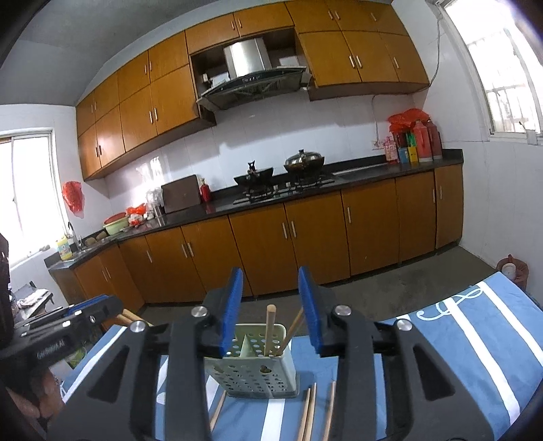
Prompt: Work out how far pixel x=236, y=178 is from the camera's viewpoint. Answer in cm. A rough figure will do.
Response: 152

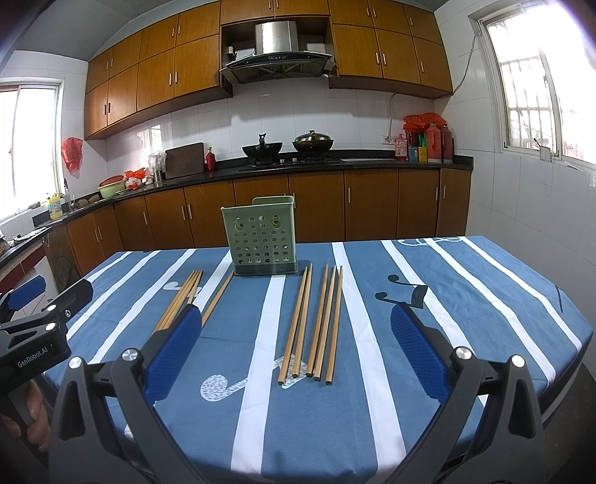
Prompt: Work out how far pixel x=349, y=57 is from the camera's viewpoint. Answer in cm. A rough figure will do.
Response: 131

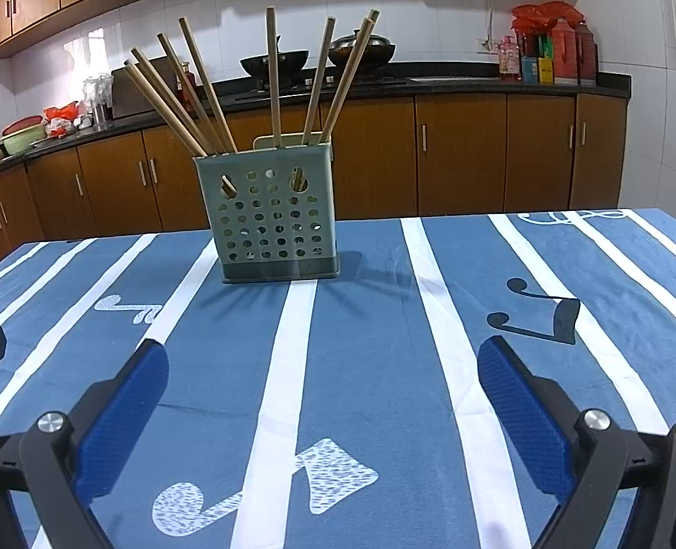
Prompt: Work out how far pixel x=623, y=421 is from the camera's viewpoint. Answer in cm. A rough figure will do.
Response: 19

